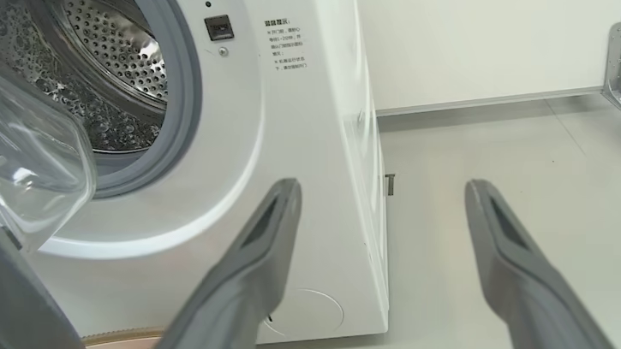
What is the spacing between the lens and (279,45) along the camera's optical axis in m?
0.38

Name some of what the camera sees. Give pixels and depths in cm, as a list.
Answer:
- drum [74,44]: 81.0 cm

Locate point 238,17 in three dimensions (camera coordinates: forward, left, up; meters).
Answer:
(0.387, 0.063, 0.140)

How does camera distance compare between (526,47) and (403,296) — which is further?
(526,47)

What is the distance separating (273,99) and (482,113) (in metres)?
0.91

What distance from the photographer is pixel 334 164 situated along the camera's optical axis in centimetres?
43.6

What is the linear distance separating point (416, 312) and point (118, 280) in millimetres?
421

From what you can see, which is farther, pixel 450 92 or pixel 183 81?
pixel 450 92

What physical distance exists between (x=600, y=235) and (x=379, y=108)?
59.3cm

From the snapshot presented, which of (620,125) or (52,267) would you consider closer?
(52,267)

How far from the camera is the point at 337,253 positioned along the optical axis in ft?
1.66

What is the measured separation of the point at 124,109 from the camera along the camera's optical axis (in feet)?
2.64

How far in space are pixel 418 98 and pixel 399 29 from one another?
0.589 feet

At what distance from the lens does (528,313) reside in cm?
6.7

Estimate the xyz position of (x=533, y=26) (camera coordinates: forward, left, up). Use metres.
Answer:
(0.895, -0.503, 0.339)

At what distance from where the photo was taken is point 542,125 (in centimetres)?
101.0

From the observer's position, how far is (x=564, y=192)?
2.541ft

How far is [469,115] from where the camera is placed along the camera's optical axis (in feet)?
3.75
